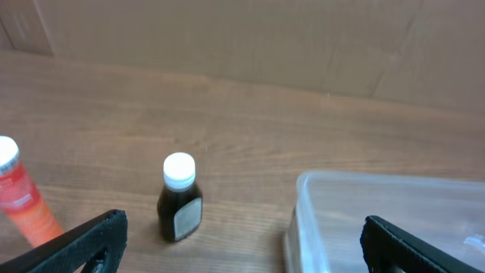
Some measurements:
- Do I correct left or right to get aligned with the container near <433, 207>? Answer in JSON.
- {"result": "right"}
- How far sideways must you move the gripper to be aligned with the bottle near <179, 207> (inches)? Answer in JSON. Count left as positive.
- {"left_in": 2.5}
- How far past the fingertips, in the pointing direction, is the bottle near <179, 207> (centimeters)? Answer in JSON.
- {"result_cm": 12.0}
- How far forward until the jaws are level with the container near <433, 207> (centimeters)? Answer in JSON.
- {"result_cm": 16.7}
